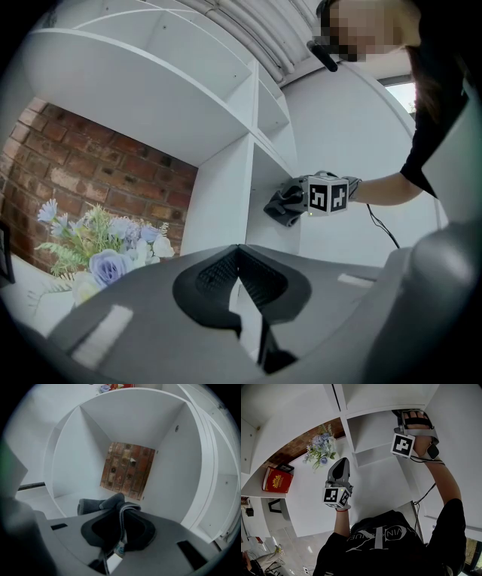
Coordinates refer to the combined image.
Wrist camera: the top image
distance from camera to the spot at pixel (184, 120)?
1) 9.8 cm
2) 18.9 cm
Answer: 2) 18.9 cm
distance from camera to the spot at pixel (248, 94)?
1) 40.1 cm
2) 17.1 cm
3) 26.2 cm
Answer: 3) 26.2 cm
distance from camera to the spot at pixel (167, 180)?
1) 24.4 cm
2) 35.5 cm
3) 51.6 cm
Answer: 2) 35.5 cm
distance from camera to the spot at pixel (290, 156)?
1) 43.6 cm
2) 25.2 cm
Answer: 1) 43.6 cm
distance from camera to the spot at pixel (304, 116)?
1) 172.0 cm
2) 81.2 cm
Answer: 2) 81.2 cm
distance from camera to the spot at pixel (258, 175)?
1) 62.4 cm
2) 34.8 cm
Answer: 2) 34.8 cm
